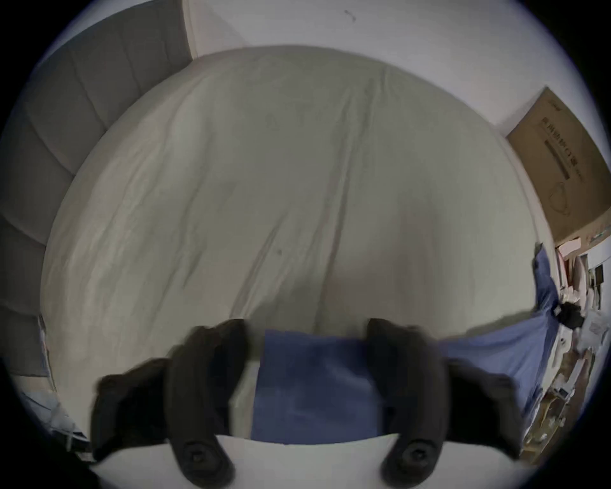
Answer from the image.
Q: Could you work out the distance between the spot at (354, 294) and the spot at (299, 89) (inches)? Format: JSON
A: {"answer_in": 11.3}
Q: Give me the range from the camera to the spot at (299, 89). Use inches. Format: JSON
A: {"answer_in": 8.2}
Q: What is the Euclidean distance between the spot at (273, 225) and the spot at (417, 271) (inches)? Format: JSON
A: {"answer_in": 4.7}
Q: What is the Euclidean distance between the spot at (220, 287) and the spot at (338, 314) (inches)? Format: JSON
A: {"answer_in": 3.2}
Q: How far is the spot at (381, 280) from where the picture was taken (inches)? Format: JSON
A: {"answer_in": 4.8}
